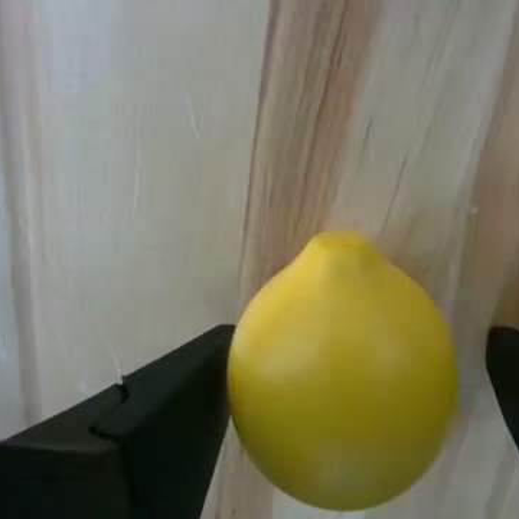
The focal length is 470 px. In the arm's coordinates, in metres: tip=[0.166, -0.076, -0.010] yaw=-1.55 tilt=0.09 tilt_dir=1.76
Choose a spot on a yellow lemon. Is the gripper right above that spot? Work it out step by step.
Yellow lemon: pixel (343, 371)
Where the gripper would land: (366, 345)
Gap right in the picture: about -0.005 m
Gap up in the picture: about 0.007 m (measured parallel to the ground, though from here the point appears below the landing spot)
Picture right, in the arm's axes = (cos(yaw), sin(yaw)) = (cos(-1.55), sin(-1.55)) = (0.021, -1.000)
Picture up, in the arm's axes = (-sin(yaw), cos(yaw)) = (1.000, 0.021)
Move = gap right * picture right + gap up * picture up = -0.005 * (0.021, -1.000) + 0.007 * (1.000, 0.021) = (0.007, 0.005) m
Goal = tip + move = (0.166, -0.076) + (0.007, 0.005) = (0.173, -0.071) m
Distance to move = sqrt(0.007^2 + 0.005^2) = 0.009 m
Lined up (within 0.02 m)? 0.009 < 0.02, so yes
